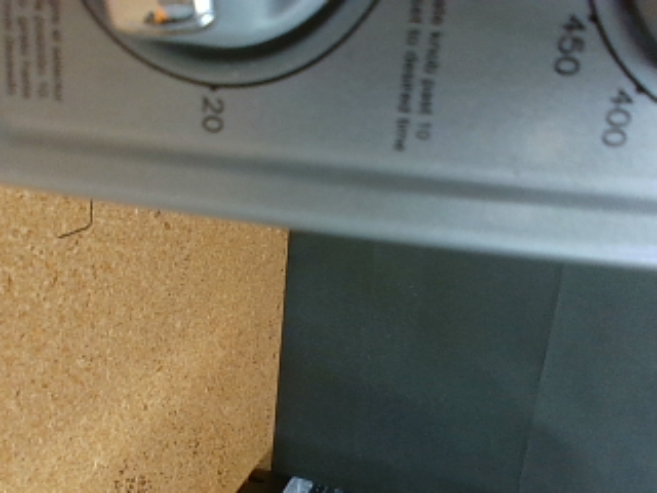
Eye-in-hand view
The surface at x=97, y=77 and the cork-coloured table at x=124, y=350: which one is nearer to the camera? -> surface at x=97, y=77
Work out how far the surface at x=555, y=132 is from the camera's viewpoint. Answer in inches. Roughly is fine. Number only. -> 3
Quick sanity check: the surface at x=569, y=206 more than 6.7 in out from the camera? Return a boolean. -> false
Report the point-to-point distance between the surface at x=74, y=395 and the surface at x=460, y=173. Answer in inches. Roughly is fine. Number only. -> 9
